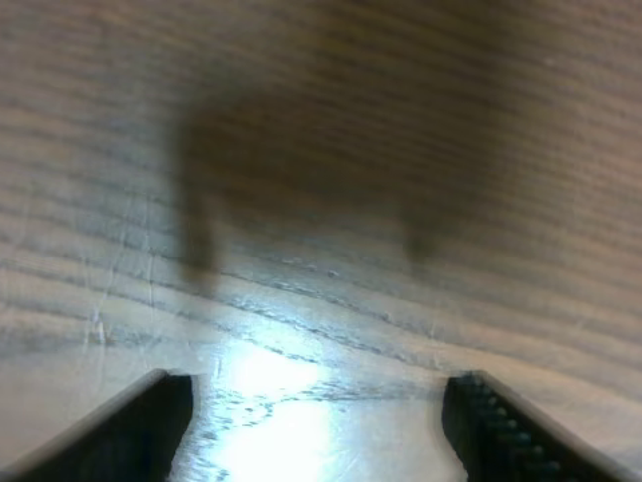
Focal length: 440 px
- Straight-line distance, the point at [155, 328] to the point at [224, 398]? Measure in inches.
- Roughly 1.2 inches.
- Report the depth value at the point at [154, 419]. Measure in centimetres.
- Roughly 8.5 centimetres.
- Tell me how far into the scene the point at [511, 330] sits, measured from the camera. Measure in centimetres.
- The depth is 13.4 centimetres.
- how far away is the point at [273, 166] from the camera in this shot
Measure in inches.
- Depth: 4.5 inches.
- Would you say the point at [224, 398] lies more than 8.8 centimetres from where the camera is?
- Yes.
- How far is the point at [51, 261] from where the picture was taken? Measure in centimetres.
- Around 11.5 centimetres.
